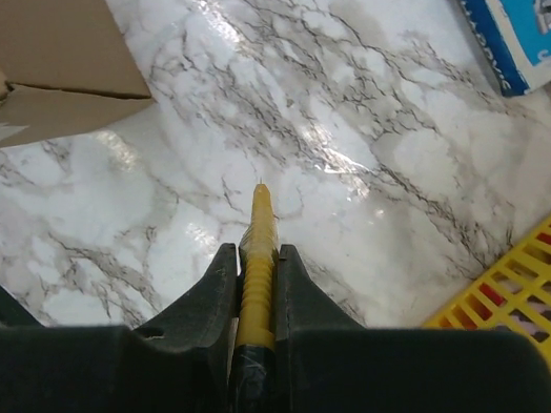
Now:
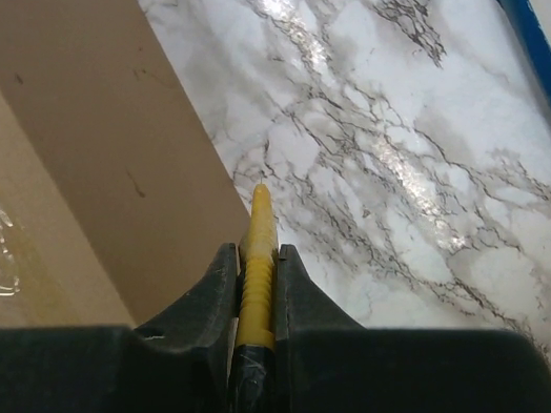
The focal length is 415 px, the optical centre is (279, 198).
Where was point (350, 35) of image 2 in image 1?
out of view
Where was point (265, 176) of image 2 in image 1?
[185, 69]
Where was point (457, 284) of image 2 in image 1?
[382, 170]
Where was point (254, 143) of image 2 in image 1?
[171, 34]
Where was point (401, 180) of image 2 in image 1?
[321, 66]
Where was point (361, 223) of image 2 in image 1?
[285, 113]
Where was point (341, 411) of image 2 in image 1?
on the gripper
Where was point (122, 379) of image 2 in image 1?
on the gripper
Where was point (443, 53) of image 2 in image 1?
out of view
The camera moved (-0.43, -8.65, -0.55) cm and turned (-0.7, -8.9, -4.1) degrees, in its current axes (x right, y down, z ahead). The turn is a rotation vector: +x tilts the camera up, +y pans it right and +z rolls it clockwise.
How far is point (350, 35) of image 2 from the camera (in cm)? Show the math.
Match in image 1: out of view, so can't triangulate
Estimated depth: about 29.1 cm
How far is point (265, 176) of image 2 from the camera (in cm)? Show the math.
Match in image 1: (185, 69)
Lens distortion: small
With the camera's turn undone = (185, 69) rotated by (0.7, 8.9, 4.1) degrees = (260, 62)
Shift in y = 62 - 176 = -114 px
Pixels from centre = 62 - 198 = -136 px
Depth = (focal length * move down - pixels from centre * move ahead) / shift = (415 * (-8.65) - (-136) * (-0.55)) / (-114) = (-3589.75 - 74.8) / (-114) = -3664.55 / (-114) = 32.1 cm
